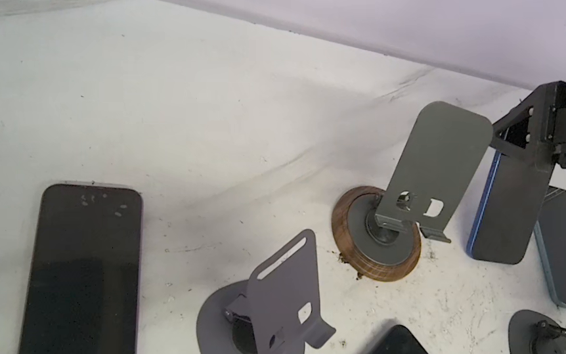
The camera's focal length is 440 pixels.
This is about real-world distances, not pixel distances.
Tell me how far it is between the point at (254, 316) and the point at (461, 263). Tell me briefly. Close to 27.5cm.
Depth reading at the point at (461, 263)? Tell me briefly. The camera is 44.1cm from the point at (461, 263).
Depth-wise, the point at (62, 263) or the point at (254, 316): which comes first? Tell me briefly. The closer one is the point at (254, 316).
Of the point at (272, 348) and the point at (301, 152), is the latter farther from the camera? Yes.
